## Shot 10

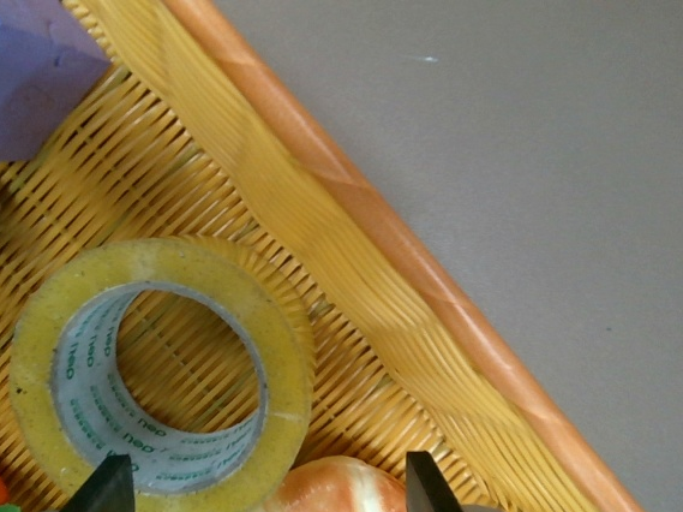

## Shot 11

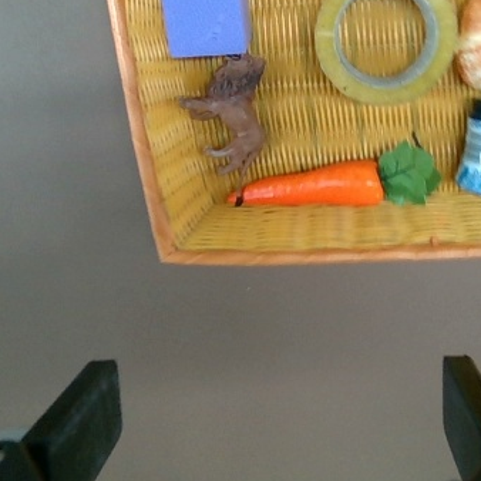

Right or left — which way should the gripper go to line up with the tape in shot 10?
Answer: left
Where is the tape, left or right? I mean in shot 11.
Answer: right
